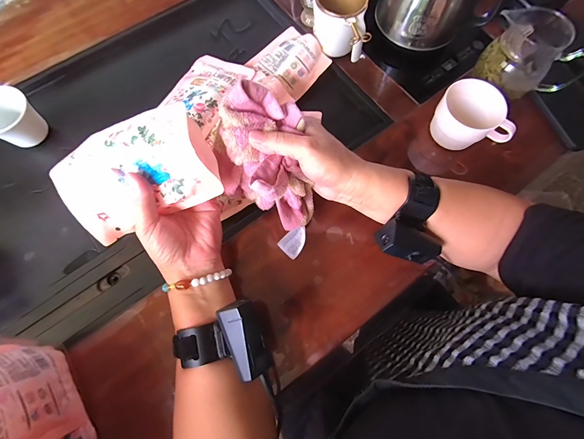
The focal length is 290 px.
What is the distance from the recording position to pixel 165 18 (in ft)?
1.638

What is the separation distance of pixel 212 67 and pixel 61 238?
329 millimetres

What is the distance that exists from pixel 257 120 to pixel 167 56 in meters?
0.330

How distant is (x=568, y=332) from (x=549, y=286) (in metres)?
0.047

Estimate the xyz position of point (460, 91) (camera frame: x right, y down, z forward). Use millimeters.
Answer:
(236, -179, 400)

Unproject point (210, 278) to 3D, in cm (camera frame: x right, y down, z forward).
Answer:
(-8.4, 6.1, 29.6)

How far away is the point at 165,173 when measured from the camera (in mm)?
275

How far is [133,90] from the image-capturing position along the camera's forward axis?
18.74 inches

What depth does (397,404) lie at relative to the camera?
0.243 m

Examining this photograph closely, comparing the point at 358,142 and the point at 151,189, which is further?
the point at 358,142

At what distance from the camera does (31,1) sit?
493mm

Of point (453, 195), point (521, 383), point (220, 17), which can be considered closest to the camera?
point (521, 383)

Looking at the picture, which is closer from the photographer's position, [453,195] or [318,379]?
[453,195]

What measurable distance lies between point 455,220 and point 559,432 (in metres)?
0.183

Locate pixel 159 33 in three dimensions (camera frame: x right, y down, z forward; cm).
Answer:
(-22.7, -31.7, 49.4)

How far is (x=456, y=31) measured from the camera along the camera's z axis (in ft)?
1.520

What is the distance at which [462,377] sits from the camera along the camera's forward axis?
23.2 cm

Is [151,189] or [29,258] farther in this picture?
[29,258]

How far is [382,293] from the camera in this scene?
353 mm

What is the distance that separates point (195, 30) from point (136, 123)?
12.87 inches

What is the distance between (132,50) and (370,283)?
0.532 meters

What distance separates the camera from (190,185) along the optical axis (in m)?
0.280

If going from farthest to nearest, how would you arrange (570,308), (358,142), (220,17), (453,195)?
(220,17) → (358,142) → (453,195) → (570,308)
